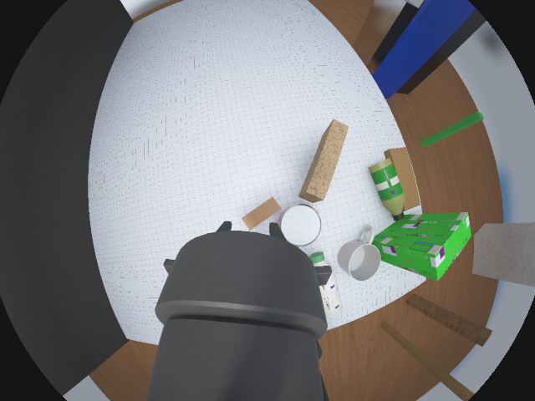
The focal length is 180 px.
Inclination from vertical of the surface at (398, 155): 90 degrees
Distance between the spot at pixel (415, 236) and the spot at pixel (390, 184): 13 cm
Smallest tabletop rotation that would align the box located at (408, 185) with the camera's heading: 15 degrees
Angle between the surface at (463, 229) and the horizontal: 0 degrees
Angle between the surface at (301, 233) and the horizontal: 0 degrees
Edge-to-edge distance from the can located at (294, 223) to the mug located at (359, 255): 7 cm
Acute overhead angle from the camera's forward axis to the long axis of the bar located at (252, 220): 52 degrees
